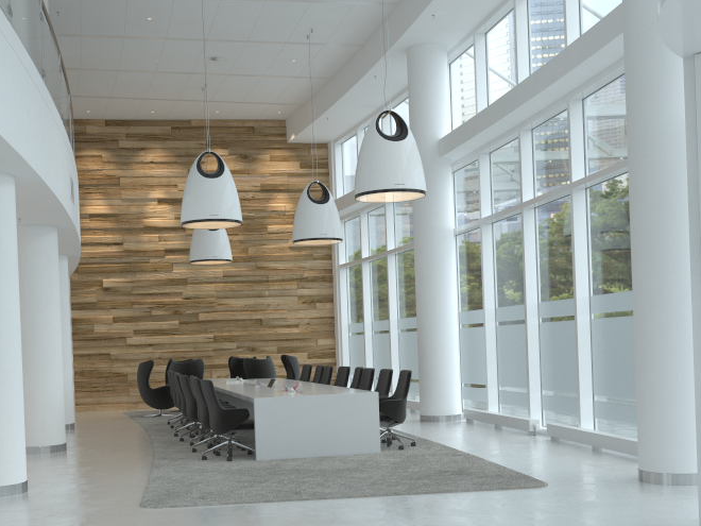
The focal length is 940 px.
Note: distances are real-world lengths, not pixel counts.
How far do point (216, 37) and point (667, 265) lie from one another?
10.5 m

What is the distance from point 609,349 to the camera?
11214 mm

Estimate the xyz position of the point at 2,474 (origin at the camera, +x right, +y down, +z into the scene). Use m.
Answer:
(-3.31, 2.00, 8.67)

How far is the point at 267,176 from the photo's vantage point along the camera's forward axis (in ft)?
74.0

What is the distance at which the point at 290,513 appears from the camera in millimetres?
7307

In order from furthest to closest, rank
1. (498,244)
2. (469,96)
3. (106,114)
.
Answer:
(106,114)
(469,96)
(498,244)

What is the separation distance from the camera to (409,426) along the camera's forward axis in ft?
47.9

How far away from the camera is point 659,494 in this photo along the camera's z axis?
25.3 feet

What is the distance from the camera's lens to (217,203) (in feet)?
42.9

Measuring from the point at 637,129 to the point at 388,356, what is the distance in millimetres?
11927

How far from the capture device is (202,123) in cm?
2230

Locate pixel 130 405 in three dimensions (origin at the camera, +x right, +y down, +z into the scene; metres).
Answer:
(-5.09, 3.27, 21.33)

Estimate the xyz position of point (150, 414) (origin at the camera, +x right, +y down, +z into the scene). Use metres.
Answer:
(-4.06, 3.07, 18.76)

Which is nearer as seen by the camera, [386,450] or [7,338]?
[7,338]

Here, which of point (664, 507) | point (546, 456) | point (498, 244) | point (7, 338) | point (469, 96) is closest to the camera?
point (664, 507)

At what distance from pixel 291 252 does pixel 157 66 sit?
19.9ft

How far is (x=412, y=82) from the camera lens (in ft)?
52.0

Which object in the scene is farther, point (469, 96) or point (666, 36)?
point (469, 96)

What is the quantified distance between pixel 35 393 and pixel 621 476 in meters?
7.70

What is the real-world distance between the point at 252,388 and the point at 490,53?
20.8 feet

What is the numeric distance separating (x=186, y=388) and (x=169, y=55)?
7.08 m

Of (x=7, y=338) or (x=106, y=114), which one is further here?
(x=106, y=114)

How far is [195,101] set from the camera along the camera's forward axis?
20.7m
